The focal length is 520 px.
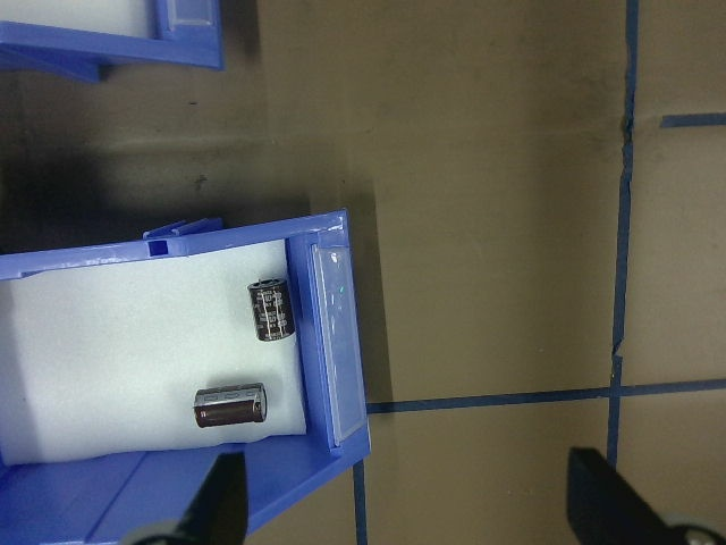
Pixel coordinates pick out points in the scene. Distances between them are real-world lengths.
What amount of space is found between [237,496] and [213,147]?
0.336m

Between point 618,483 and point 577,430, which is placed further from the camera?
point 577,430

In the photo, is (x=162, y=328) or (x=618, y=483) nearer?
(x=618, y=483)

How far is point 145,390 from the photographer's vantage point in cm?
43.3

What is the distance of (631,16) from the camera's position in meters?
0.412

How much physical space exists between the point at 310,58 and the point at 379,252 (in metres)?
0.163

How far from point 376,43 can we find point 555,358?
1.011ft

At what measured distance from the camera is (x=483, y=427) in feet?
1.580

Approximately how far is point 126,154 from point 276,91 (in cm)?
13.0

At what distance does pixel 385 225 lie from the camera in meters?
0.438

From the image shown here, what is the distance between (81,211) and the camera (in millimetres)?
425

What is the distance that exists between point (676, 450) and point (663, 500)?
53 mm

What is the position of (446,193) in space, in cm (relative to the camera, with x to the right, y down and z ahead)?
(6.5, -6.5, 43.5)

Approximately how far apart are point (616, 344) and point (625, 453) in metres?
0.111

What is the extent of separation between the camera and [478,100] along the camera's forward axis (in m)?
0.421

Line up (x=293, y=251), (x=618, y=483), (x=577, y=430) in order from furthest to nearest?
(x=577, y=430), (x=293, y=251), (x=618, y=483)

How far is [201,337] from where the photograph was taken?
1.401 feet

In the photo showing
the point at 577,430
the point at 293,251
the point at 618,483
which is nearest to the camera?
the point at 618,483

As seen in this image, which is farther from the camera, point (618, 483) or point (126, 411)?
point (126, 411)

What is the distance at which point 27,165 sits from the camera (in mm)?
416

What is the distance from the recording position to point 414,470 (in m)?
0.488

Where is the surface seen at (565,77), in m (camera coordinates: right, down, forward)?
(0.159, -0.155, 0.420)

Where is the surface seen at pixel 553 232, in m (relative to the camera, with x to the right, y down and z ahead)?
(0.158, -0.034, 0.446)
